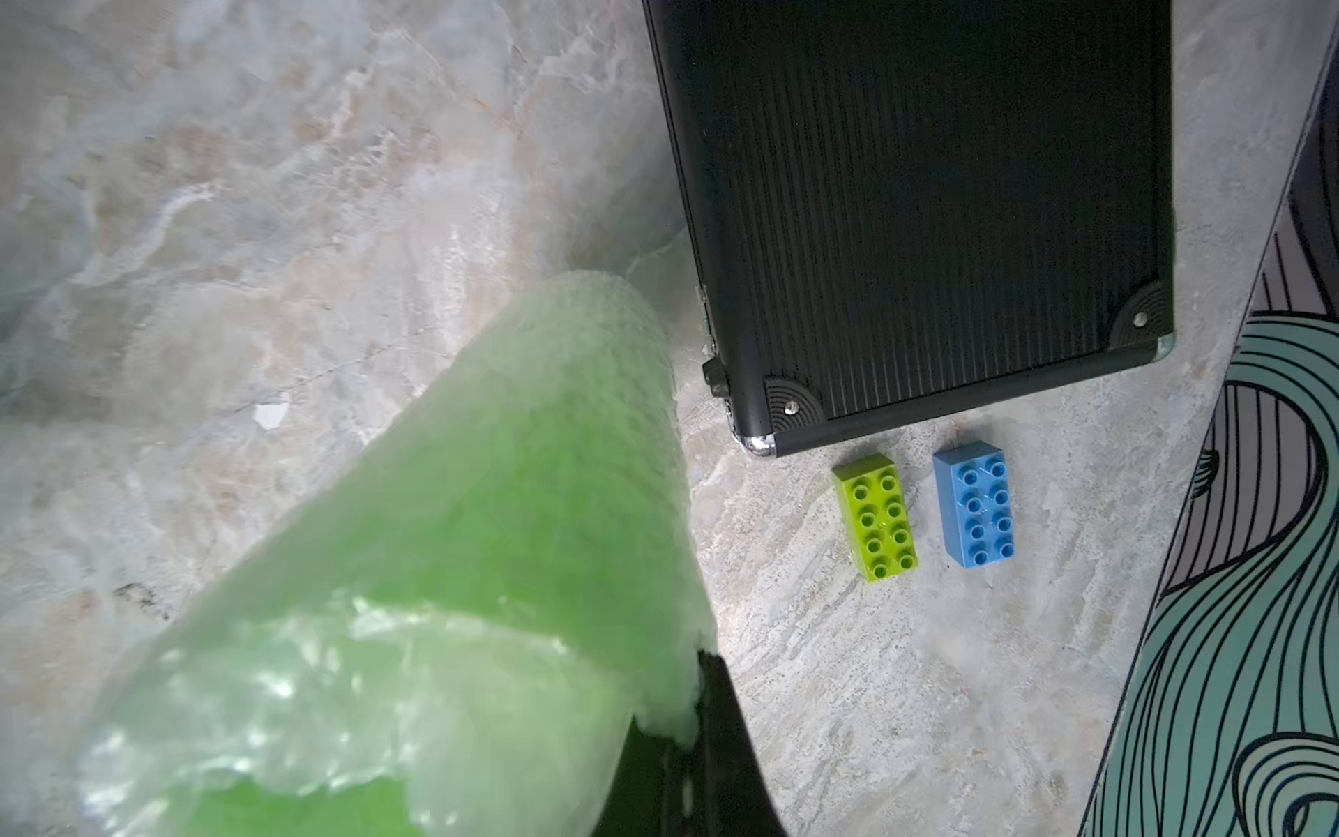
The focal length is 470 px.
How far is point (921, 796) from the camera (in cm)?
34.5
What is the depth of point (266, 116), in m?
0.23
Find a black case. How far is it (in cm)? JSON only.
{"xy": [913, 204], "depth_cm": 20.1}
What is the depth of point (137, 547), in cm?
27.3
